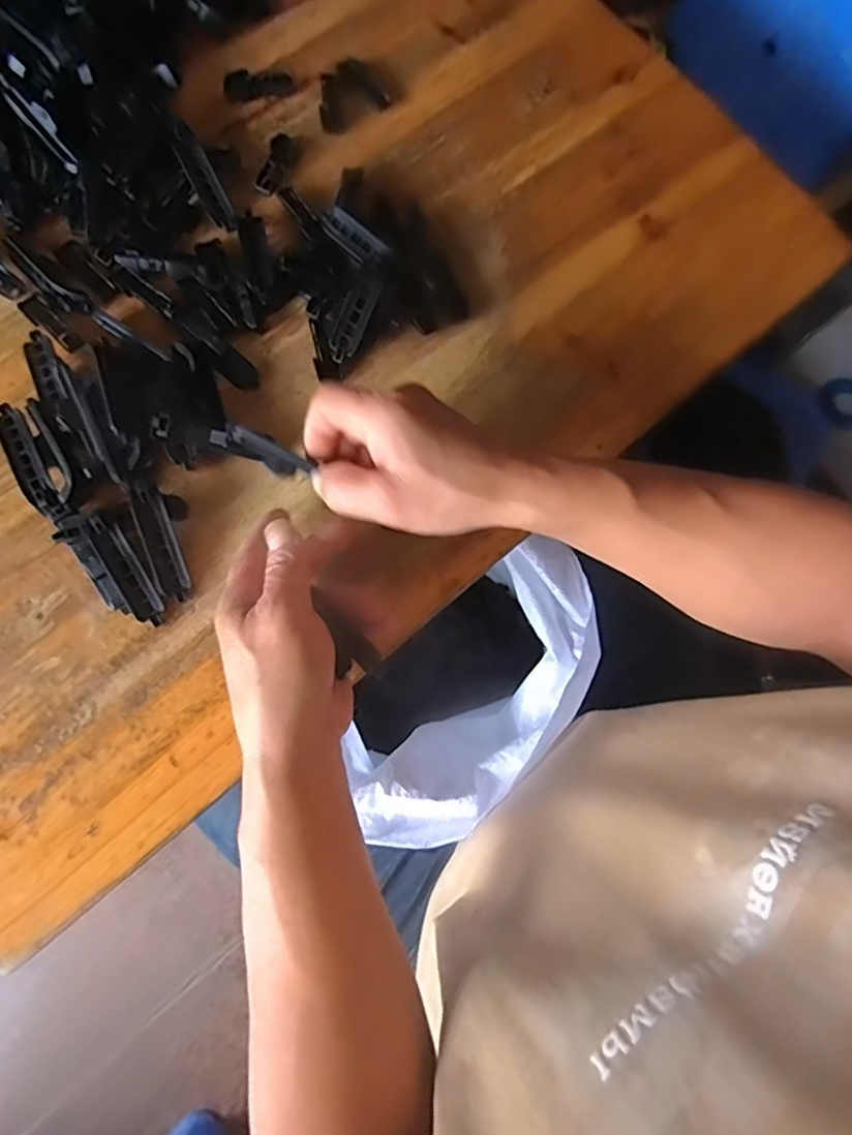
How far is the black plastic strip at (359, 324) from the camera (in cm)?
40.8
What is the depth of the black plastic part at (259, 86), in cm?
46.0
